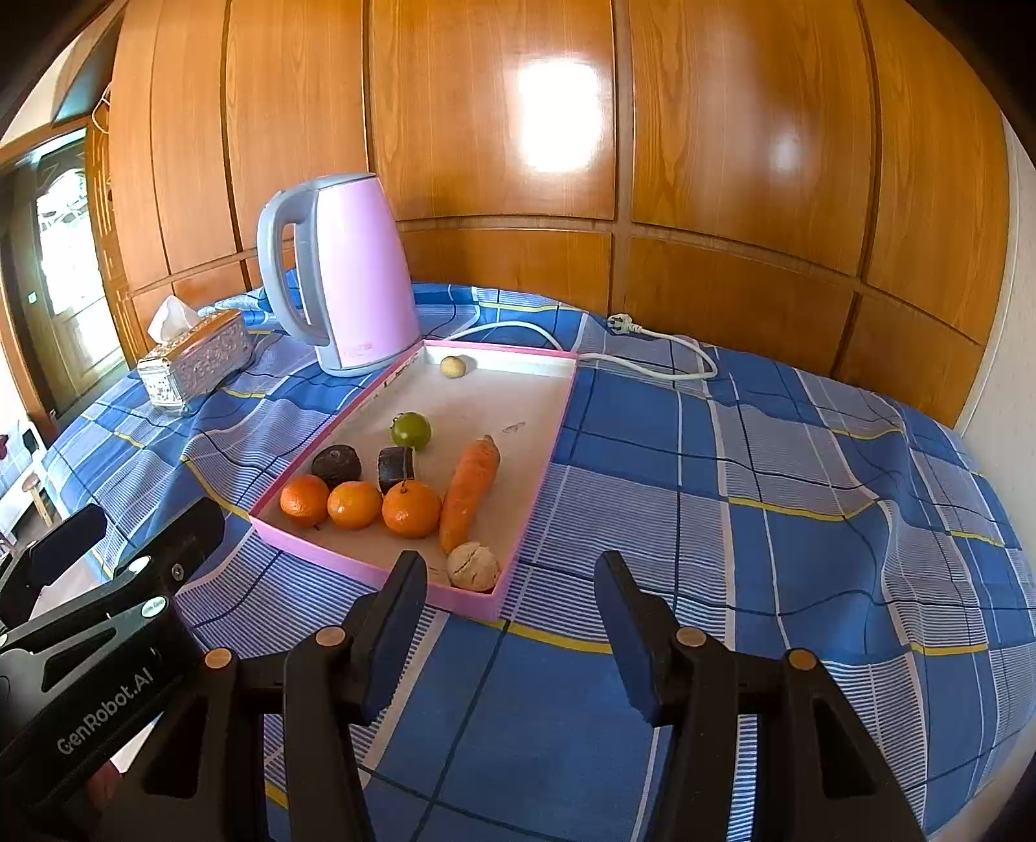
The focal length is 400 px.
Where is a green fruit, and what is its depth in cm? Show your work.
Location: (412, 431)
Endpoints: (392, 425), (431, 434)
Apparent size = √((431 − 392)² + (434 − 425)²) = 40 px
Actual size ≈ 3.4 cm
Depth = focal length × actual size ÷ apparent size = 400 × 3.4 ÷ 40 = 34.0 cm
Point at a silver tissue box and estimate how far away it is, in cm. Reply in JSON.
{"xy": [181, 370], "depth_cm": 39.4}
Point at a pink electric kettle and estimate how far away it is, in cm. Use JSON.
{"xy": [354, 276], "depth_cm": 38.5}
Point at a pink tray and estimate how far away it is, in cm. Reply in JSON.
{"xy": [512, 393], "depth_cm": 40.3}
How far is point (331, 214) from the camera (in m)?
0.34
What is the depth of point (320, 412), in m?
0.40
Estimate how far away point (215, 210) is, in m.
0.57
